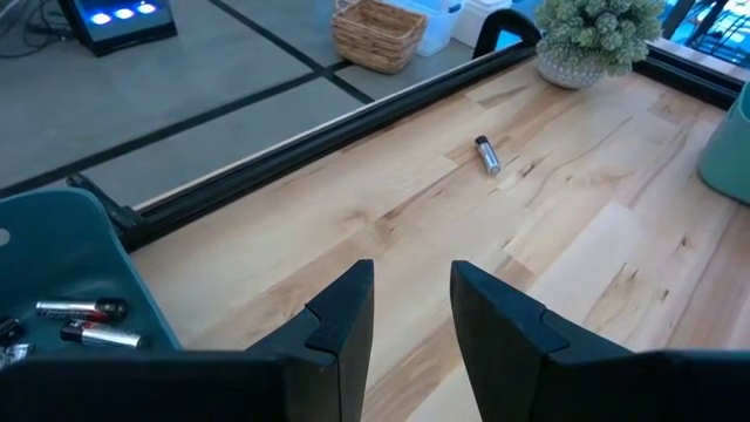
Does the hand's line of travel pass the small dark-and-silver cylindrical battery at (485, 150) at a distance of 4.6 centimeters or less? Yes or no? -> No
